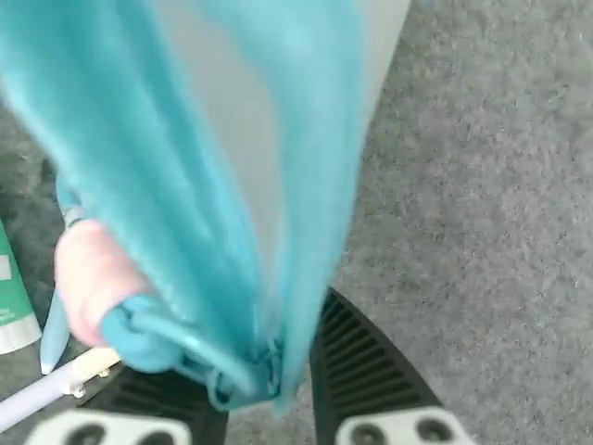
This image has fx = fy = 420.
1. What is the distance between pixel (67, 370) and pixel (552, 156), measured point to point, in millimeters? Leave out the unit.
307
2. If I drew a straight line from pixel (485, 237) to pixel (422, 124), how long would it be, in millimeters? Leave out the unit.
83
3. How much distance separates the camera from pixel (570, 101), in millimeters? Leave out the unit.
277
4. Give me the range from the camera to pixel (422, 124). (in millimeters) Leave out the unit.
247
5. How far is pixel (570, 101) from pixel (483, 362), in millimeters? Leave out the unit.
181
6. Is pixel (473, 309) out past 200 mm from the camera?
yep
